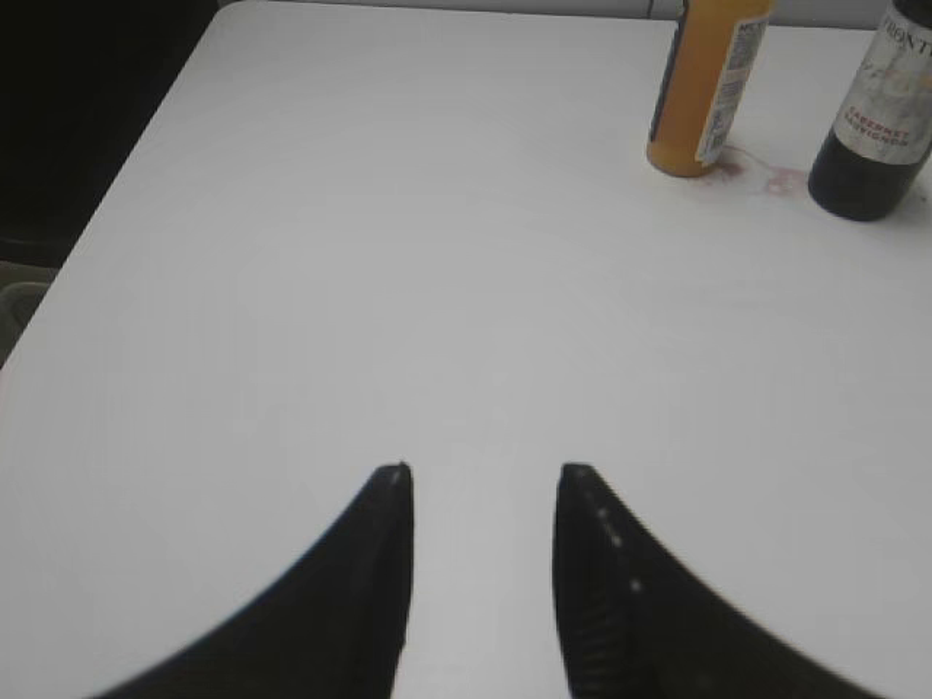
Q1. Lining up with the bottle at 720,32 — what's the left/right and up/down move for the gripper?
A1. right: 14.2 centimetres / up: 8.7 centimetres

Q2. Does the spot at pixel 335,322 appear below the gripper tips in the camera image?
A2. no

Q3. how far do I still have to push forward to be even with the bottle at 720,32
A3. 35.5 centimetres

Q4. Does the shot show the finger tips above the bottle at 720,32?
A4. no

